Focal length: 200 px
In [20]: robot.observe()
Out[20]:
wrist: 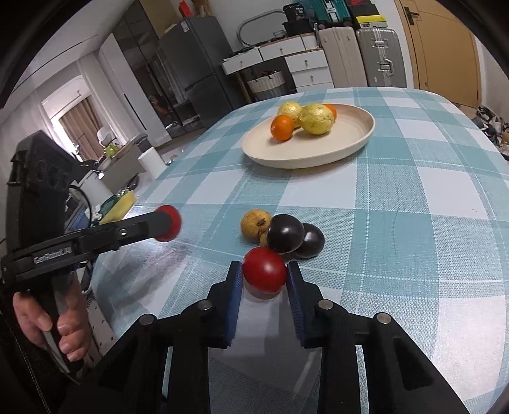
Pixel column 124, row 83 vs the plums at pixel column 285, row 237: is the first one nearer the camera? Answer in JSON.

{"estimate": false}

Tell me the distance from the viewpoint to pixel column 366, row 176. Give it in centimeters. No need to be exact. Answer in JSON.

{"estimate_cm": 18}

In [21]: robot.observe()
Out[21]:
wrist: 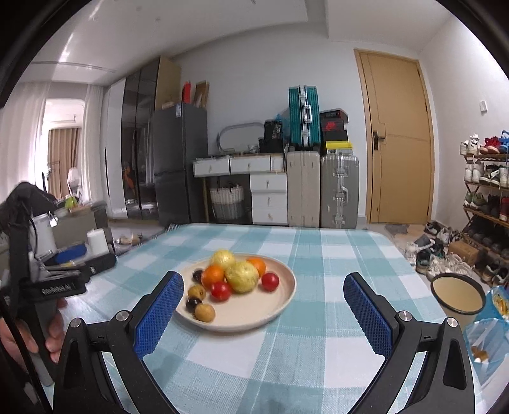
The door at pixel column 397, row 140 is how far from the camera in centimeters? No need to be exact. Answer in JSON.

{"estimate_cm": 166}

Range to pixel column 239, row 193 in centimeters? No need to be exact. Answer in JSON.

{"estimate_cm": 188}

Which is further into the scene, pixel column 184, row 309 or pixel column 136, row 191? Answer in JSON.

{"estimate": "pixel column 136, row 191"}

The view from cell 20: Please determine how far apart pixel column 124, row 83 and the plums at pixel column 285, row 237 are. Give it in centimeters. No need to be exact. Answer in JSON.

{"estimate_cm": 324}

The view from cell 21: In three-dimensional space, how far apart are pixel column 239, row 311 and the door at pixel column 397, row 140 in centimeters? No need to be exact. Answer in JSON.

{"estimate_cm": 231}

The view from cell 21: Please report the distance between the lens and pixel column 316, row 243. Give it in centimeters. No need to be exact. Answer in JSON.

{"estimate_cm": 48}

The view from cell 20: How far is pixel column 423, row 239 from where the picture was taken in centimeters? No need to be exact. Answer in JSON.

{"estimate_cm": 12}

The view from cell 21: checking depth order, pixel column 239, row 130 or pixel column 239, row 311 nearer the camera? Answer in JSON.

{"estimate": "pixel column 239, row 311"}

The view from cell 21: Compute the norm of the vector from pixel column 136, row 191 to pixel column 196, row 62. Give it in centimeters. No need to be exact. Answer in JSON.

{"estimate_cm": 198}

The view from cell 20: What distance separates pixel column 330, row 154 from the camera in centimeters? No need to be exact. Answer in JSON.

{"estimate_cm": 18}

